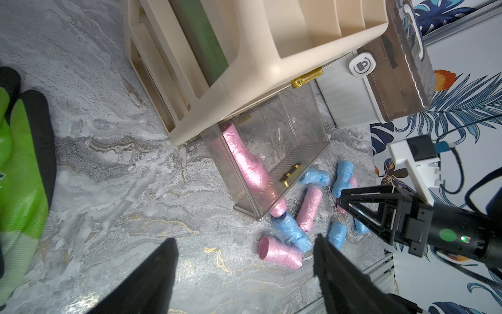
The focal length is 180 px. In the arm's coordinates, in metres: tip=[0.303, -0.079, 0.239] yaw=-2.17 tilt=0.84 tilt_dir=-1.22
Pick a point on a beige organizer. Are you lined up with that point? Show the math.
Beige organizer: pixel (262, 40)
Where the gripper would land if it went straight down: (169, 205)
Offset right in the picture: about -0.009 m (as if seen from straight overhead; perspective puts the point's pixel right of the landing spot)
Offset up in the picture: about 0.097 m
Picture right, in the arm's axes = (cos(yaw), sin(yaw)) = (cos(-2.17), sin(-2.17)) = (-0.564, -0.826)
Picture up, in the arm's axes = (-sin(yaw), cos(yaw)) = (0.826, -0.564)
Move = offset right * picture right + offset up * picture up = -0.009 * (-0.564, -0.826) + 0.097 * (0.826, -0.564) = (0.085, -0.047) m
Target = tip + move = (0.303, -0.079) + (0.085, -0.047) = (0.388, -0.126) m
Distance to move = sqrt(0.085^2 + (-0.047)^2) = 0.097 m
Lined up (within 0.02 m)? 0.097 >= 0.02, so no
